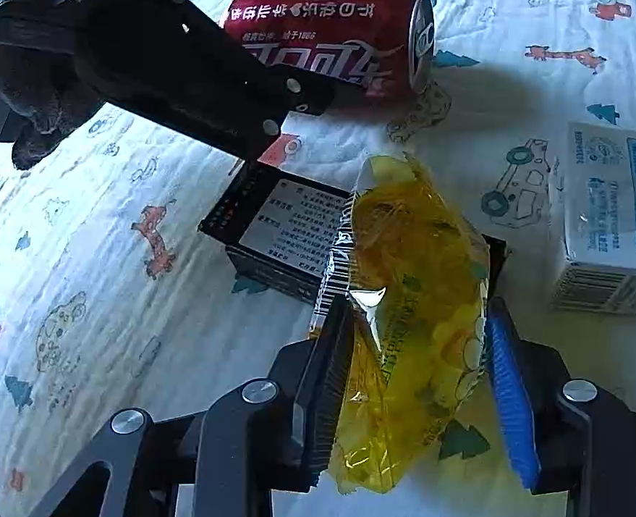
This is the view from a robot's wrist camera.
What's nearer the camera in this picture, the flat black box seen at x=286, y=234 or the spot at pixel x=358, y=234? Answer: spot at pixel x=358, y=234
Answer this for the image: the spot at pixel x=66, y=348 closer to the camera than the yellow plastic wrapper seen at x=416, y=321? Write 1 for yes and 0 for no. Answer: 0
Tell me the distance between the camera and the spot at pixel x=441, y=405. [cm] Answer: 10.9
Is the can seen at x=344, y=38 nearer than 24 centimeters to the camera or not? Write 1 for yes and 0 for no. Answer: 1
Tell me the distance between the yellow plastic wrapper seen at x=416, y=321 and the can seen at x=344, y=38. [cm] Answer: 14.0
